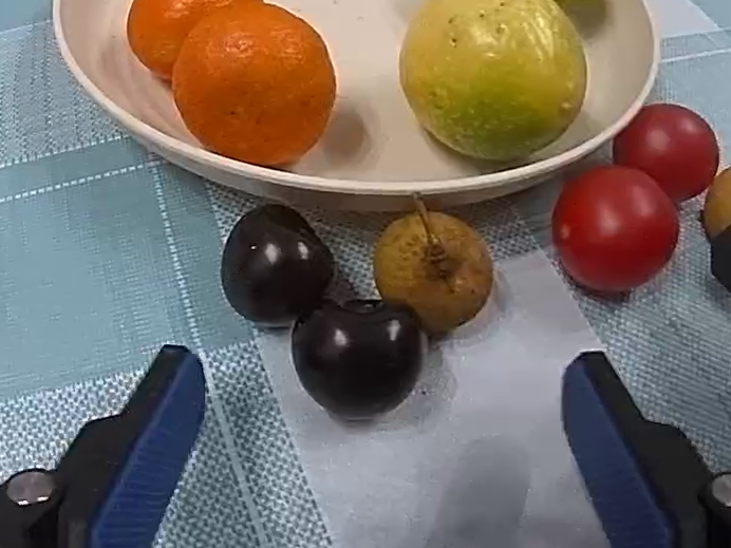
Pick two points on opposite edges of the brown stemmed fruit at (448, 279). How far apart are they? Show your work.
Physical size: about 3.4 cm
Edges: (384, 228), (483, 307)
Apparent size = sqrt((483 - 384)^2 + (307 - 228)^2) = 127 px
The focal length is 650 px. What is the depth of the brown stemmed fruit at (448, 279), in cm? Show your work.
Depth = focal length * physical size / apparent size = 650 * 3.4 / 127 = 17.4 cm
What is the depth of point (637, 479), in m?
0.08
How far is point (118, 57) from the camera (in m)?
0.23
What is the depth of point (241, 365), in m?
0.17
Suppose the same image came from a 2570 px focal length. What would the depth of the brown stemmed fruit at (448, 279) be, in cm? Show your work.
Depth = focal length * physical size / apparent size = 2570 * 3.4 / 127 = 68.8 cm
